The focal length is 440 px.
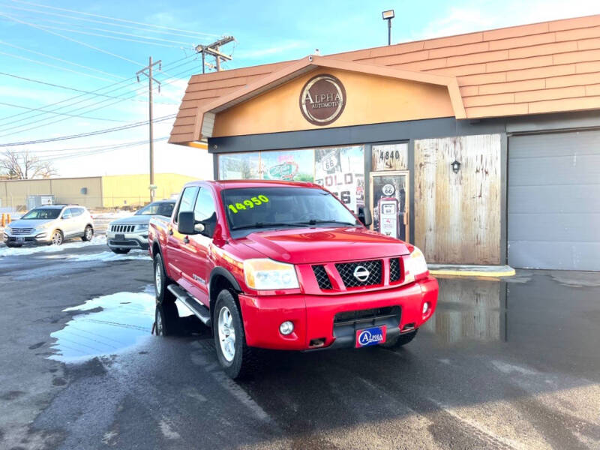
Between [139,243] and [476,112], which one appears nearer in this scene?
[476,112]

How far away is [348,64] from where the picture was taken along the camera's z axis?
10578mm

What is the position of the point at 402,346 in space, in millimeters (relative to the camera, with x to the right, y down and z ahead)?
(1120, 1333, 4859)

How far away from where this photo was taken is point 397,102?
10797 millimetres

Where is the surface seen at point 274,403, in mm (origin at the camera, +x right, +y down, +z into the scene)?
(-200, 1417, 3535)

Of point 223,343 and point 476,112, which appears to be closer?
point 223,343

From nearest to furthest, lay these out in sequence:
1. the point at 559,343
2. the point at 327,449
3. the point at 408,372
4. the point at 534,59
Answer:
the point at 327,449 → the point at 408,372 → the point at 559,343 → the point at 534,59

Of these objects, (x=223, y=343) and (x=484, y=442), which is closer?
(x=484, y=442)

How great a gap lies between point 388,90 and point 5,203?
2904 inches

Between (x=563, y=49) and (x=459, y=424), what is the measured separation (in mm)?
8560

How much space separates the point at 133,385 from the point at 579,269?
981 cm

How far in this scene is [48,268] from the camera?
436 inches

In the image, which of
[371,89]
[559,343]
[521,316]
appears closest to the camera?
[559,343]

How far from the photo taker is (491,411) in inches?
132

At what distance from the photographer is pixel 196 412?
134 inches

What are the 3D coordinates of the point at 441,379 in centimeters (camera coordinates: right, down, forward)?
(126, 138, 396)

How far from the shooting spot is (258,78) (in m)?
11.6

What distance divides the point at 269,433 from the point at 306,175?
9.35 meters

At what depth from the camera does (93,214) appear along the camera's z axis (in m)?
46.7

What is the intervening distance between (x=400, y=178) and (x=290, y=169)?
303cm

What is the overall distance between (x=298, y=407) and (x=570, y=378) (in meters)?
2.49

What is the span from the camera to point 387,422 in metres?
3.20

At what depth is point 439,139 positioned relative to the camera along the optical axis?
34.4 ft
